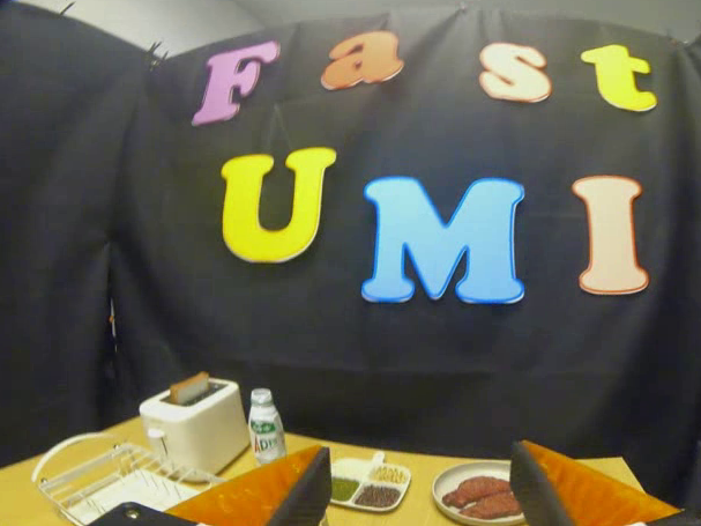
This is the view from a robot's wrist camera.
At which pixel can you see the white toaster, and how far away, in centimeters?
=> (195,424), 54.6 cm
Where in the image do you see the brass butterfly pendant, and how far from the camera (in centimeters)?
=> I'd need a view that shows the brass butterfly pendant, and this one doesn't.
Where along the depth axis is pixel (379,365), counting from the camera? Report lengths in centimeters.
=> Approximately 79.2 cm
Let me check the distance from pixel (216,311) to pixel (217,231). Report lengths in centimeters.
=> Approximately 22.7 cm
Find the small bottle. Give the pixel, then the depth in centimeters.
=> (266,426), 57.1 cm
